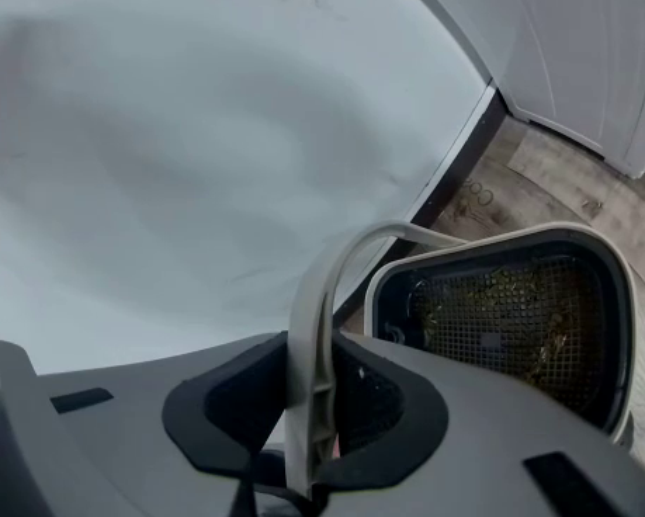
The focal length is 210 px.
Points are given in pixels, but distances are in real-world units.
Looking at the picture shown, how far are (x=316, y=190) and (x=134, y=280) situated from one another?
0.339m

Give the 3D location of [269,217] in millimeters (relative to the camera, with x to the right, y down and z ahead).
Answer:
(-78, -60, 300)

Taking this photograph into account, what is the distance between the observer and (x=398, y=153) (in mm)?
299

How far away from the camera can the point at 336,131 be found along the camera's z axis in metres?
0.242

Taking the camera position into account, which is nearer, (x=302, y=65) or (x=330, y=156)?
(x=302, y=65)

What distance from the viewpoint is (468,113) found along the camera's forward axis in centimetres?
28.1

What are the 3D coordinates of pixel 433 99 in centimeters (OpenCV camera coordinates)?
(16.9, -22.8, 24.6)

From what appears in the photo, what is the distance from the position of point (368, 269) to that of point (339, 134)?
330 mm

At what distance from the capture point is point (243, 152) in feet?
0.719

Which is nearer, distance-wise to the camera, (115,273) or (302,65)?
(302,65)

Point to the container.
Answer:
(512, 312)

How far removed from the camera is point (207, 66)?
0.456 feet

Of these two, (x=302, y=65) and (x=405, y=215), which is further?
(x=405, y=215)

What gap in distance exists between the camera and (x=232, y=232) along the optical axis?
11.63 inches

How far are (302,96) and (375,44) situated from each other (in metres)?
0.110

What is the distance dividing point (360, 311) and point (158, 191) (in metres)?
0.574

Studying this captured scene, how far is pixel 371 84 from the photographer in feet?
0.686

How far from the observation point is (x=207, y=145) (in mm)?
196
